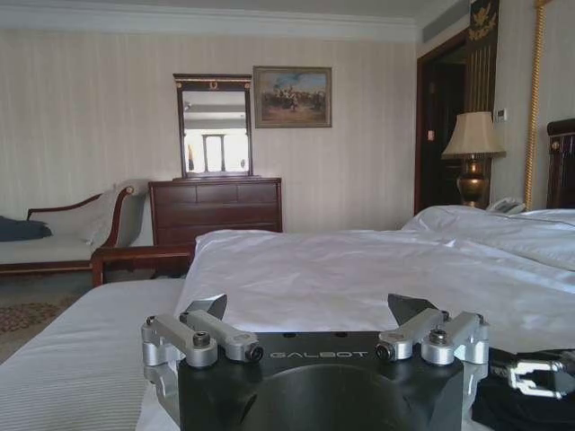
**Where in the image can you see the bed? Write "n/a" for anything that's not in the picture.**
column 359, row 269

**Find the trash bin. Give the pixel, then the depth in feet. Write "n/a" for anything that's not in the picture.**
n/a

